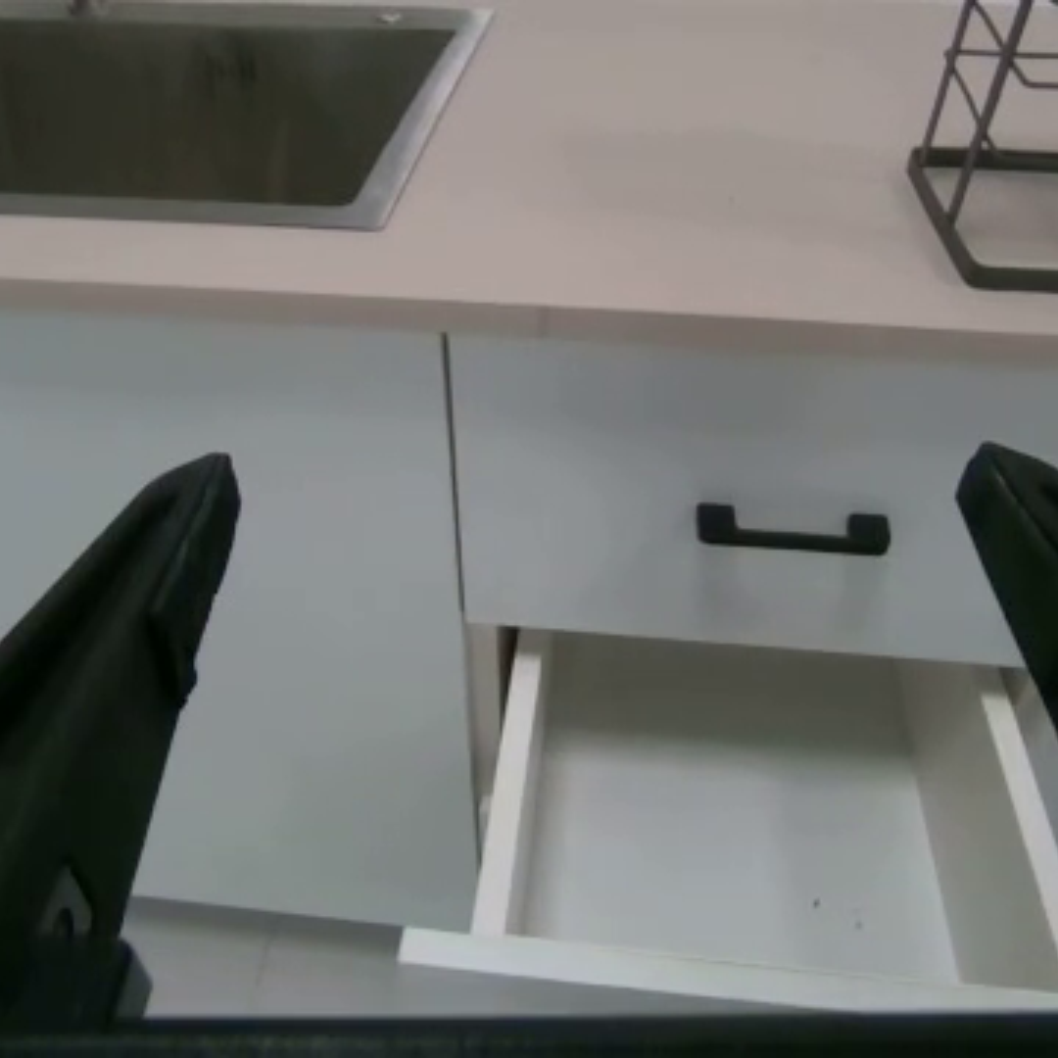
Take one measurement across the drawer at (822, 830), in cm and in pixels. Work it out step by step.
Physical span: about 31.8 cm
Opposite edges: (491, 805), (1057, 849)
Span in the image = sqrt((1057 - 491)^2 + (849 - 805)^2) = 568 px
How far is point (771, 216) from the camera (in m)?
0.505
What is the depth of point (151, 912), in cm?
94.2
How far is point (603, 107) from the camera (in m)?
0.635
